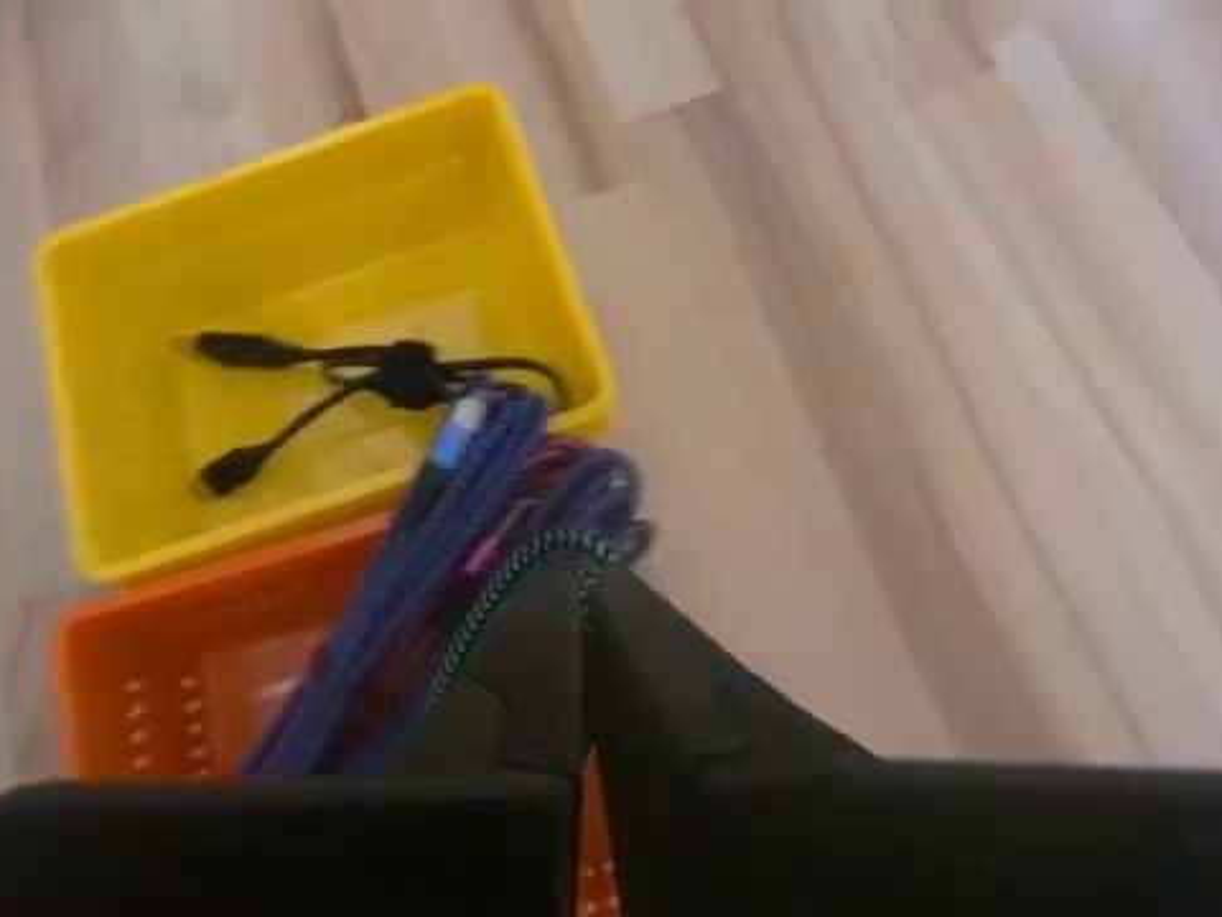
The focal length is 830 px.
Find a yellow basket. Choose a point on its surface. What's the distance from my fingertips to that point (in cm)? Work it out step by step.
Where the fingertips would meet: pixel (581, 604), depth ≈ 10.9 cm
Yellow basket: pixel (372, 240), depth ≈ 28.9 cm
Ahead = object depth - fingertip depth = 28.9 - 10.9 = 18.0 cm
Right of the fingertips ≈ -5.5 cm
Down from the fingertips ≈ -9.6 cm
Distance = sqrt(ahead^2 + right^2 + down^2) = sqrt(18.0^2 + (-5.5)^2 + (-9.6)^2) = 21.1 cm
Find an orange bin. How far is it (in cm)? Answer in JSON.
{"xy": [182, 653], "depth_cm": 24.7}
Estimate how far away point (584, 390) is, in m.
0.231
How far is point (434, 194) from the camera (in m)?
0.277
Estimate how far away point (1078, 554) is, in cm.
25.8
